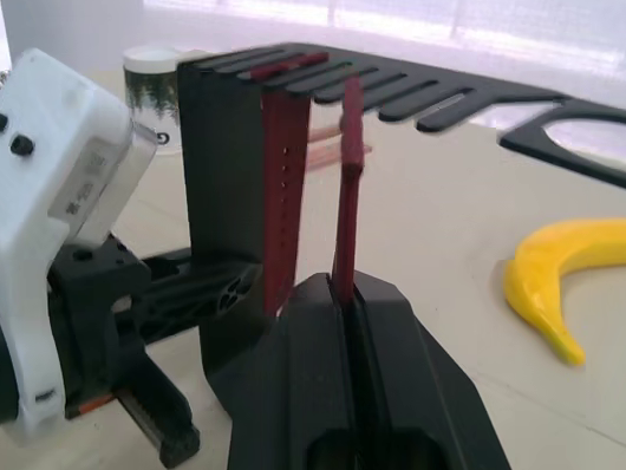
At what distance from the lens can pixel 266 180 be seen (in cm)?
16.8

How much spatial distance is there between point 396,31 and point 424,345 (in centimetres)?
73.4

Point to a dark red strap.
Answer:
(350,193)

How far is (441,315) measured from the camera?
31.9 cm

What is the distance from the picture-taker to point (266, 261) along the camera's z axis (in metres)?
0.19

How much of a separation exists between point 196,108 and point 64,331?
0.08 meters

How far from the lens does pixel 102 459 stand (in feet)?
0.70

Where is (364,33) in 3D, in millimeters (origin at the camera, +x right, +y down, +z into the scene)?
(81, -315, 741)

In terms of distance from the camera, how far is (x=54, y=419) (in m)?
0.14

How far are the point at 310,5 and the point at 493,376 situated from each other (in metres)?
0.67

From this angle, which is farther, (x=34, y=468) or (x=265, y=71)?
(x=34, y=468)

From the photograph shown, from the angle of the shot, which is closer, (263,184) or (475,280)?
(263,184)

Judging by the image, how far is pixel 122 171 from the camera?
129 millimetres

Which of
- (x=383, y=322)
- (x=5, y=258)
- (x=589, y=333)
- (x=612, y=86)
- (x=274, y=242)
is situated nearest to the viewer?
(x=383, y=322)

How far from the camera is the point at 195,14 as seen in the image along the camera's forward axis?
0.87 metres

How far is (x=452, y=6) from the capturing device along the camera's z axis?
0.67m

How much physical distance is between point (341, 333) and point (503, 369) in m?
0.25

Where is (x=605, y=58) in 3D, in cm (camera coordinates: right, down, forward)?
(36.8, -22.2, 60.6)
